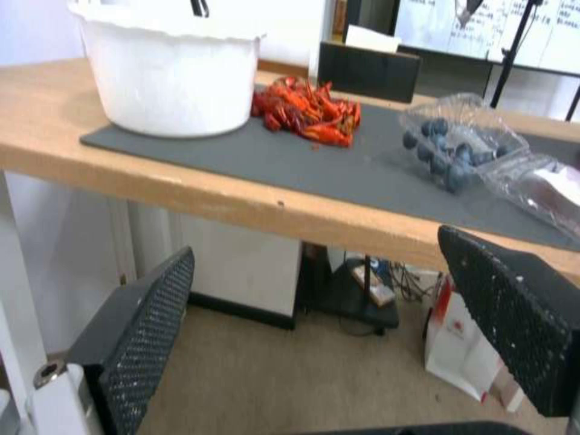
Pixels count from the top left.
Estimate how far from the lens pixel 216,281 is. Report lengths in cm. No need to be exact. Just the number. 119
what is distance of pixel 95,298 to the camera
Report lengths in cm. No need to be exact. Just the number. 101
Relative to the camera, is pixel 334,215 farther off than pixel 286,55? nope
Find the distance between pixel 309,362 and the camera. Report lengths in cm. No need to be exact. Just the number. 111
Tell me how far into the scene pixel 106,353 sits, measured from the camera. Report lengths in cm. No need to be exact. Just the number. 7
